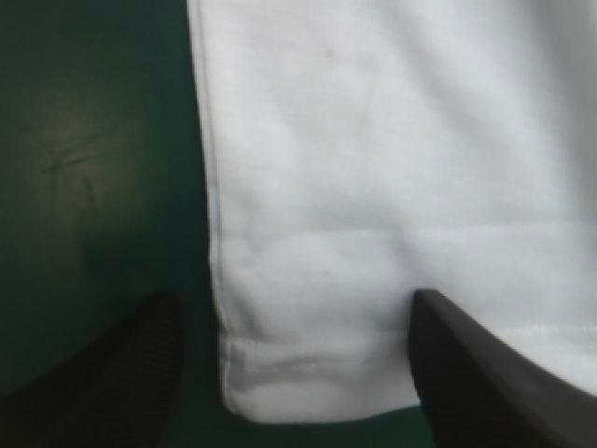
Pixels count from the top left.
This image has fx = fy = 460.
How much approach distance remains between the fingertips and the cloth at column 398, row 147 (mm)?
8 millimetres

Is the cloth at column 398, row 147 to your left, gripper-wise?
no

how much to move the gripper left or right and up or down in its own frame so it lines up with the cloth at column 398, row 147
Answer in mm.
right: 24 millimetres, then up: 45 millimetres

